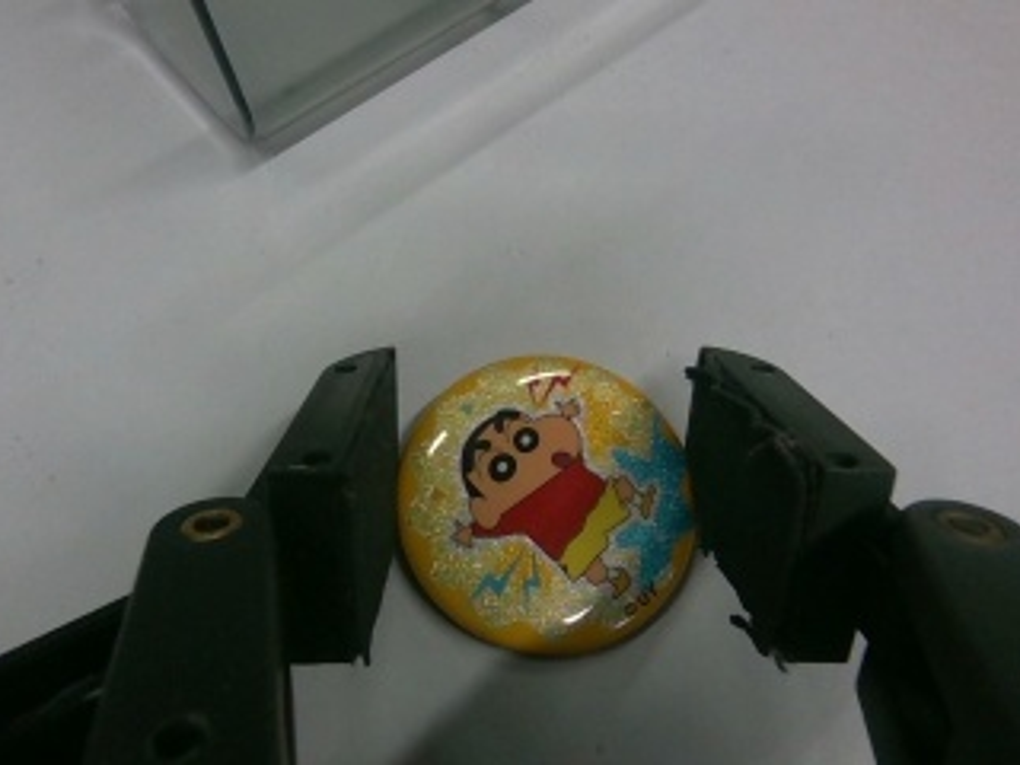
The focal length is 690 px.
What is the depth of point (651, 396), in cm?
11.6
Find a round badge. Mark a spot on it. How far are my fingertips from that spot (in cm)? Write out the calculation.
Where the fingertips would meet: pixel (543, 395), depth ≈ 11.2 cm
Round badge: pixel (543, 514), depth ≈ 10.2 cm
Ahead = object depth − fingertip depth = 10.2 − 11.2 = -1.0 cm
Right of the fingertips ≈ -0.1 cm
Down from the fingertips ≈ 1.8 cm
Straight-line distance = √(ahead² + right² + down²) = √((-1.0)² + (-0.1)² + 1.8²) = 2.1 cm
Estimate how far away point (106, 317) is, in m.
0.122
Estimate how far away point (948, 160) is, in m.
0.135
